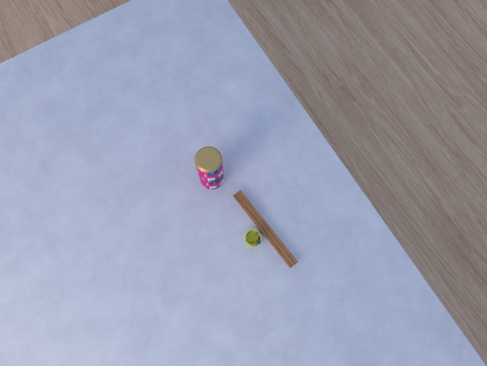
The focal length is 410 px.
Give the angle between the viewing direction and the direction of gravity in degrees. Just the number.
16
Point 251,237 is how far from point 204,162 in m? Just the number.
0.202
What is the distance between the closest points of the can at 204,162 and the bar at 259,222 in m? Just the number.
0.035
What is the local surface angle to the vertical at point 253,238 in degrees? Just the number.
90
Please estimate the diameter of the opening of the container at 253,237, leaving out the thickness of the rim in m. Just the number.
0.033
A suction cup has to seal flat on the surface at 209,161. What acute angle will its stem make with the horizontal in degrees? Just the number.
90
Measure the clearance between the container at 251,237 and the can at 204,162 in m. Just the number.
0.117
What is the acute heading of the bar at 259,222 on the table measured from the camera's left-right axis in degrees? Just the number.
52
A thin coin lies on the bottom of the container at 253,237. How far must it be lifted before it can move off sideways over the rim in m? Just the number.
0.020
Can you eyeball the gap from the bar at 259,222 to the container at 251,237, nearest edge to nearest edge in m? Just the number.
0.005
